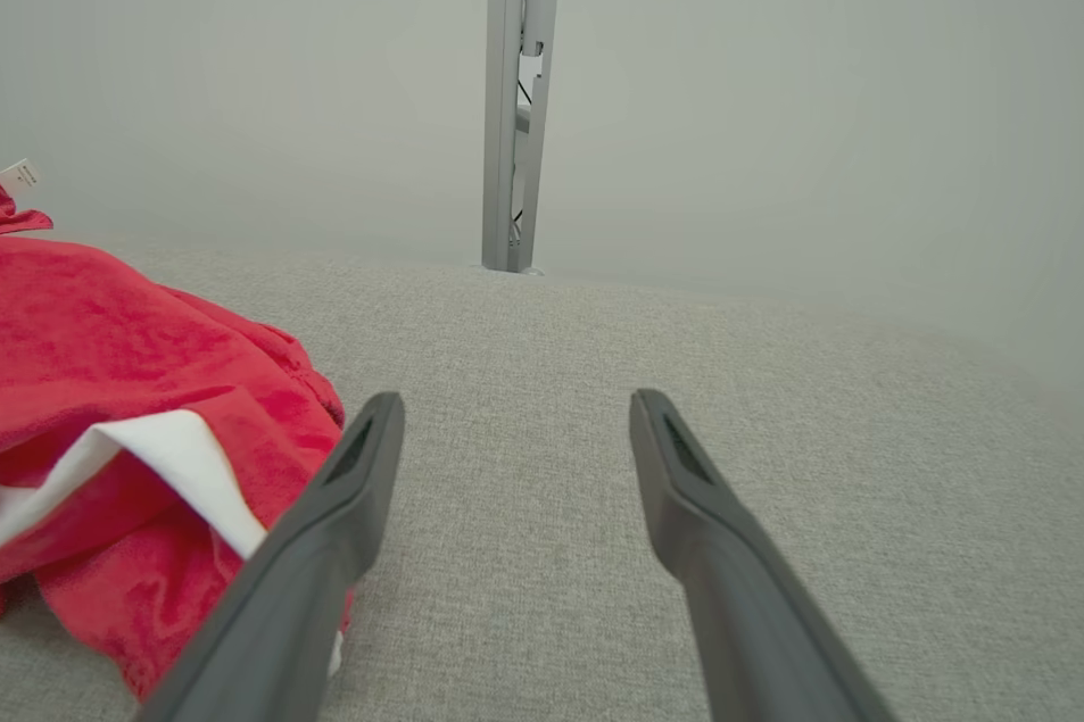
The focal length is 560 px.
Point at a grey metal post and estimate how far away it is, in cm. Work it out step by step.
Pixel: (513, 85)
Opposite edges: (485, 84), (548, 88)
Size in pixels = √((548 - 485)² + (88 - 84)²) = 63 px
True size ≈ 6.9 cm
Distance = focal length × true size / size in pixels = 560 × 6.9 / 63 = 61.3 cm
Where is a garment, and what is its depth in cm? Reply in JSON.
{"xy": [7, 335], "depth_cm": 19.9}
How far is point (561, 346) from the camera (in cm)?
32.5
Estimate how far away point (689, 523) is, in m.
0.077
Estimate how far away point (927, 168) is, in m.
0.594
